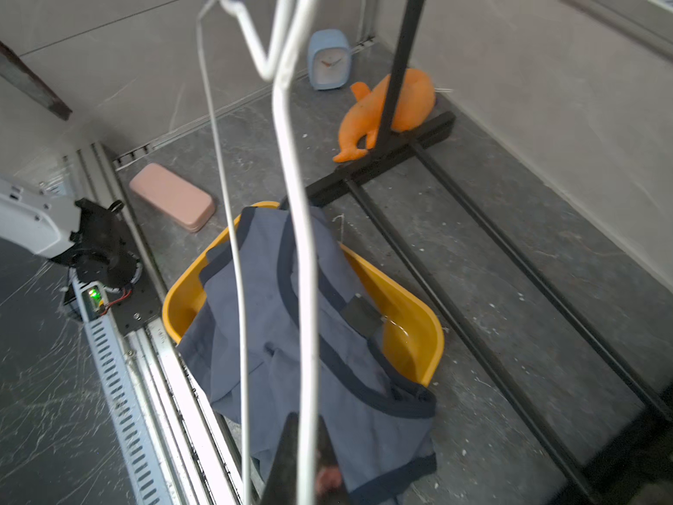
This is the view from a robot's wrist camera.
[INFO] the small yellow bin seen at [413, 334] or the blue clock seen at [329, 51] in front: small yellow bin
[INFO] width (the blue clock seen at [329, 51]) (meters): 0.09
